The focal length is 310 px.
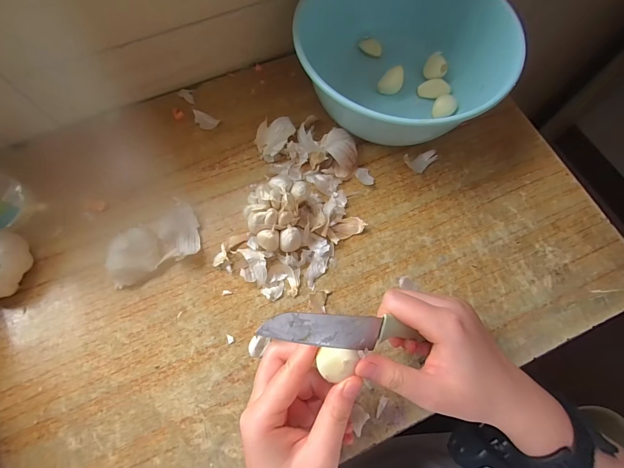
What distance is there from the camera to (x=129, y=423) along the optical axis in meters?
0.243

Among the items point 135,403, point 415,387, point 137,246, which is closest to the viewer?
point 415,387

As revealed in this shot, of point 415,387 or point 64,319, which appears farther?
point 64,319

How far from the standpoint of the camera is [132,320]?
0.881 feet

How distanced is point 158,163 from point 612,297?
43.5 centimetres

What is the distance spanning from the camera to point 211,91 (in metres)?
0.340

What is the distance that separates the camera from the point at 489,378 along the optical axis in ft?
0.666

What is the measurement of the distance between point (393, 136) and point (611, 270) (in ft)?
0.745

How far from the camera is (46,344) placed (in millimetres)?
260

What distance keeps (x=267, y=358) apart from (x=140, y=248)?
15.1 cm

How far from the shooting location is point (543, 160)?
31.3 cm

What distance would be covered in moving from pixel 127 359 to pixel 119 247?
0.093 m

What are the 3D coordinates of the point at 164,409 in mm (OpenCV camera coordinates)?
(-116, 138, 247)

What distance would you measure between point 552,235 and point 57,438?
44.6 cm

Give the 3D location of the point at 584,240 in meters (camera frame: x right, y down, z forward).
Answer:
(0.250, 0.006, 0.289)

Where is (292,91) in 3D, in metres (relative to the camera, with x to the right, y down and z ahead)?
(-0.021, -0.155, 0.341)

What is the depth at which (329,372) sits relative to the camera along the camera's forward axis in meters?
0.199

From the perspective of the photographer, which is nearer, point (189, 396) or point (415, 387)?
point (415, 387)

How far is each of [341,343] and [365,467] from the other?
0.284 m

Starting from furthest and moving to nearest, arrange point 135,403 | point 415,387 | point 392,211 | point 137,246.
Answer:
point 392,211 → point 137,246 → point 135,403 → point 415,387

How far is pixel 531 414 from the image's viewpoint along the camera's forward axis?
0.208m

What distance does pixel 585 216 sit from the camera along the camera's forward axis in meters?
0.295

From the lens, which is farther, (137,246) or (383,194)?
(383,194)
